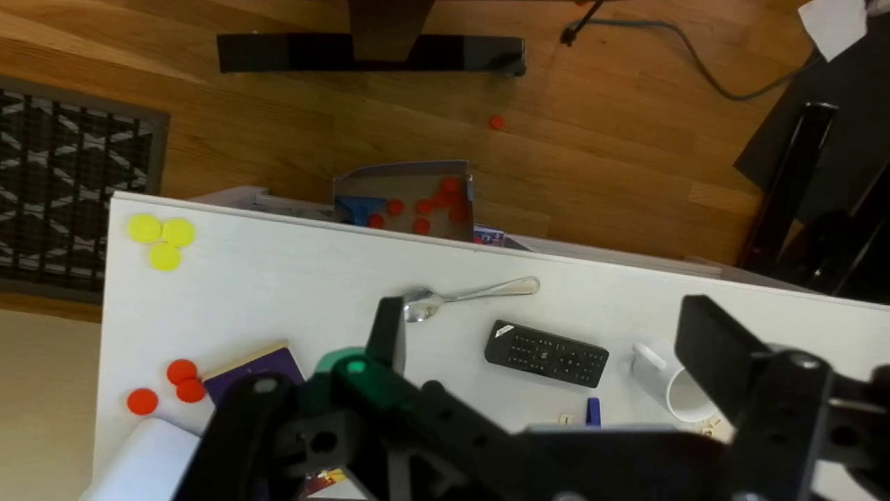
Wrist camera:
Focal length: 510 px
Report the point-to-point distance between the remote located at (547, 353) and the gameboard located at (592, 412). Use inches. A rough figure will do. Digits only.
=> 5
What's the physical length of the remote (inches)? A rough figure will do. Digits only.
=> 6
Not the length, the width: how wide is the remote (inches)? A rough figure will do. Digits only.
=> 2
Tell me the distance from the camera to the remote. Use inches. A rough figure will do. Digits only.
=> 26
